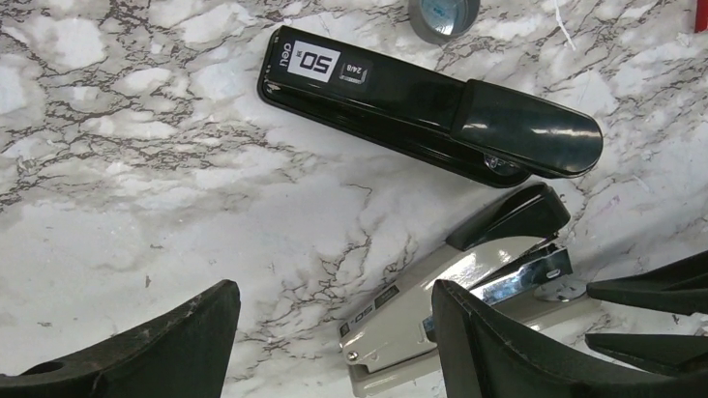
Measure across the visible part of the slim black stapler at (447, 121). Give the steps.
Real size ≈ 14.5 cm
Edges: (263, 66), (593, 165)
Size in the image = √((593 - 263)² + (165 - 66)²) = 345 px
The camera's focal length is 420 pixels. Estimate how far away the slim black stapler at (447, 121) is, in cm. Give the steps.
Distance from the camera = focal length · real size / size in the image = 420 · 14.5 / 345 = 17.7 cm
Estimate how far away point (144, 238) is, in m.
0.213
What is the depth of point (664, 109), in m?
0.252
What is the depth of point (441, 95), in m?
0.171
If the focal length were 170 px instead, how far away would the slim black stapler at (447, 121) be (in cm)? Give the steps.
Distance from the camera = focal length · real size / size in the image = 170 · 14.5 / 345 = 7.1 cm
